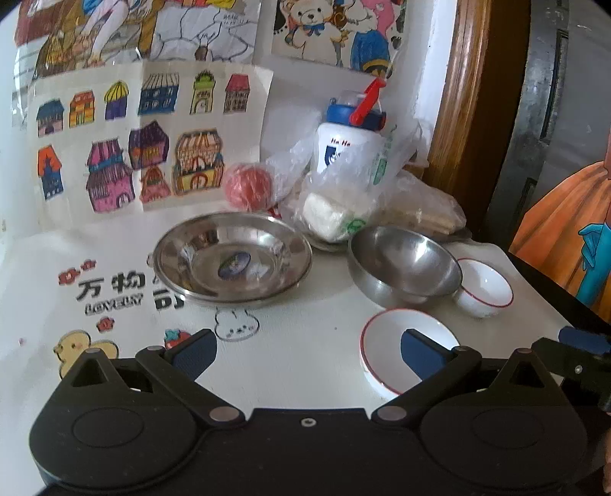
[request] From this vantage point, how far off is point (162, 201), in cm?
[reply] 40.2 centimetres.
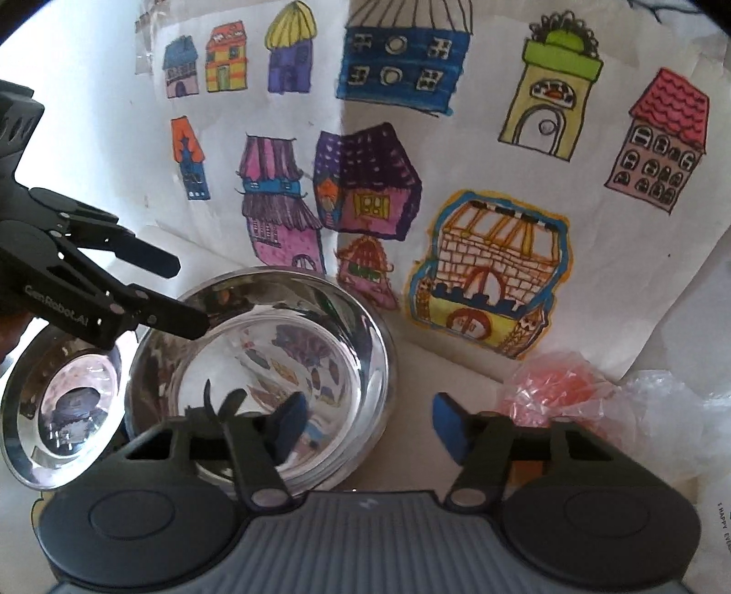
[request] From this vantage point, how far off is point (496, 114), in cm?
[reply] 11.9 centimetres.
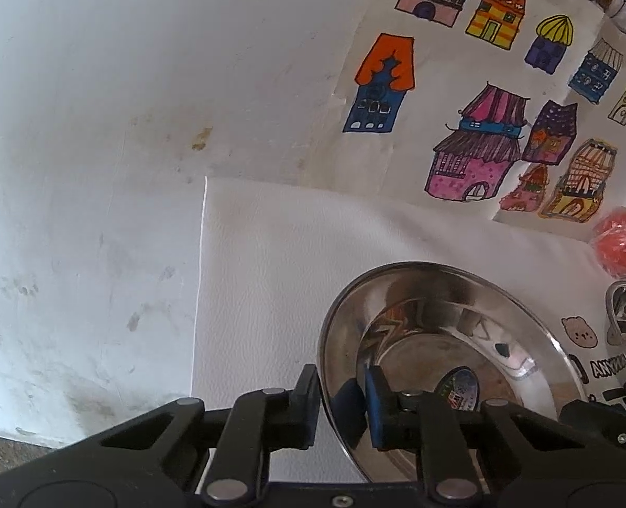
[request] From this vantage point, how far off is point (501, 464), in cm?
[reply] 6.7 centimetres.
